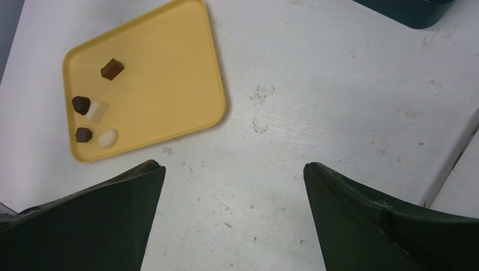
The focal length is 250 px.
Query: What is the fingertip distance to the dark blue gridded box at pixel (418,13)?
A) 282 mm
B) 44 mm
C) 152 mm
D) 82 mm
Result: A
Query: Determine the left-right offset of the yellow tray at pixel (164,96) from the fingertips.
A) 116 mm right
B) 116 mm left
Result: B
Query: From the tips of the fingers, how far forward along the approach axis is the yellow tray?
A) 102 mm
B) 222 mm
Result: B
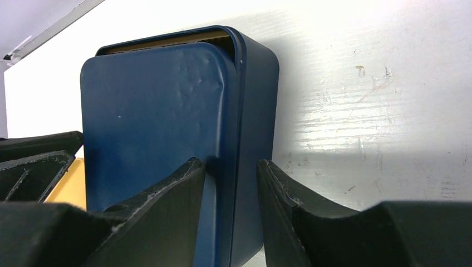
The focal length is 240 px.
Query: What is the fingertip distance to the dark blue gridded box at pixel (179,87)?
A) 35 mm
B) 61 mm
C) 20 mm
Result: B
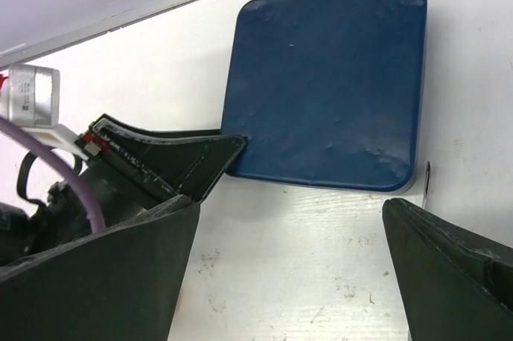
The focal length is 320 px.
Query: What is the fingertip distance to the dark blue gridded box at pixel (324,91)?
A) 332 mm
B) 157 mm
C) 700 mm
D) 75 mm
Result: B
